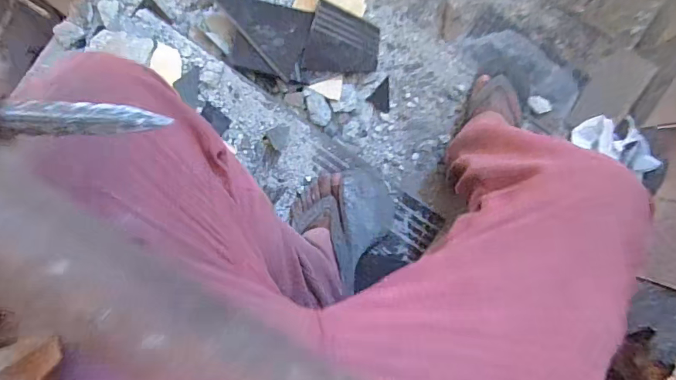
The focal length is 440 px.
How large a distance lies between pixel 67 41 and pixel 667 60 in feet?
3.778

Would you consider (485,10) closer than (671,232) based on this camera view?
No

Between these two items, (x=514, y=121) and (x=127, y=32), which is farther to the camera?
(x=514, y=121)

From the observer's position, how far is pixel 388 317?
321mm

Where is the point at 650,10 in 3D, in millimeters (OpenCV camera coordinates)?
(784, -457, 1146)

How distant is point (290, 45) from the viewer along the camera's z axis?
2.280ft

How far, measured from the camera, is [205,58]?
63.6cm

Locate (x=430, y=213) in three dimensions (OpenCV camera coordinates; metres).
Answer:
(0.133, 0.032, 0.666)

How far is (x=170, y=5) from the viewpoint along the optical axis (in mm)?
755

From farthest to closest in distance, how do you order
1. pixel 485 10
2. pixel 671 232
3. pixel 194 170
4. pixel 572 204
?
pixel 485 10 > pixel 671 232 > pixel 572 204 > pixel 194 170

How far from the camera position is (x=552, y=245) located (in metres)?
0.334

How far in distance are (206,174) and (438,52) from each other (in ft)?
2.071

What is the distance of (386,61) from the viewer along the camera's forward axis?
826 millimetres

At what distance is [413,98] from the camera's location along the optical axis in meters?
0.830

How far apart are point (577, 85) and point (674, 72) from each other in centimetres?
17.2

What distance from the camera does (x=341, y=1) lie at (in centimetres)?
76.9

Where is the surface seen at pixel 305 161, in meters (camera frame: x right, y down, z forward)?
(-0.050, -0.044, 0.653)

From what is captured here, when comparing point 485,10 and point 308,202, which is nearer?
point 308,202

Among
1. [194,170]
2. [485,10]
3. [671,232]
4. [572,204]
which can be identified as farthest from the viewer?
[485,10]

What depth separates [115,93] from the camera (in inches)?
10.51

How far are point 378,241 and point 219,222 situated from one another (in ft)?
1.185

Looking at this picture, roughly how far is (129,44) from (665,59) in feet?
3.506

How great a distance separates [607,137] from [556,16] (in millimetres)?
375
